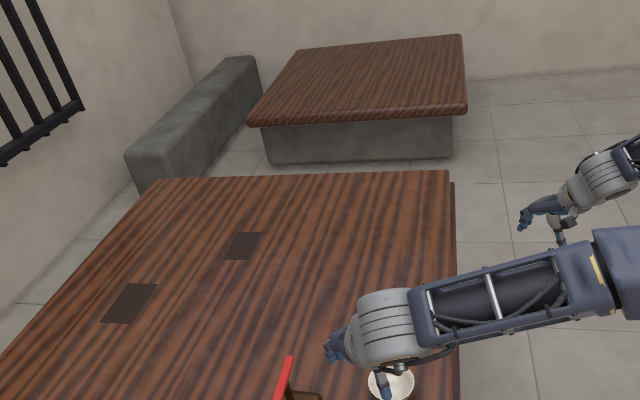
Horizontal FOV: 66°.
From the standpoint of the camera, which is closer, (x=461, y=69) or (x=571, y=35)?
(x=461, y=69)

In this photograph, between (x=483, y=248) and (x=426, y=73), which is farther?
(x=426, y=73)

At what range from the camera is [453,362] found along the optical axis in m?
1.298

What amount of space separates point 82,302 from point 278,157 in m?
2.258

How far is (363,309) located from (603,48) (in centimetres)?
464.2

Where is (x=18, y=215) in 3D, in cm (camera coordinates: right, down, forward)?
(-182.7, 9.4, 298.1)

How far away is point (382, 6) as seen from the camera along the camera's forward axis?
4.422 metres

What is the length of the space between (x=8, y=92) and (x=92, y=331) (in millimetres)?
2079

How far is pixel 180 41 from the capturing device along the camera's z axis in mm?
5016

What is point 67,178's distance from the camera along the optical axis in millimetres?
3366

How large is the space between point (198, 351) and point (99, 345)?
1.085 feet

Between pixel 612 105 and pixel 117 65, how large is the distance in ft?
12.697

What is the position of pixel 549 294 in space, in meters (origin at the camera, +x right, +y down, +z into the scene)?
(0.214, 0.088, 0.459)

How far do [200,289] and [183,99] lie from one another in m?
2.864

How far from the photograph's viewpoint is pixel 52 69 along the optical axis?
325.6cm

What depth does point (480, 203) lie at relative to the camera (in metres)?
3.022

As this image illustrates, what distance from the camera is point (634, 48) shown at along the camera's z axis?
13.765 ft

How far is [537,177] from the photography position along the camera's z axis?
10.345ft

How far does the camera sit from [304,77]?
4022 mm

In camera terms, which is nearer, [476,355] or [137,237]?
[137,237]

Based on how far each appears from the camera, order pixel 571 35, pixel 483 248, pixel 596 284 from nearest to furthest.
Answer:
pixel 596 284 → pixel 483 248 → pixel 571 35

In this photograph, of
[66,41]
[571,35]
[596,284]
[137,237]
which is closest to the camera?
[596,284]

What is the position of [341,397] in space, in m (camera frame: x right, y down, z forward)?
(0.053, 0.485, 1.208)
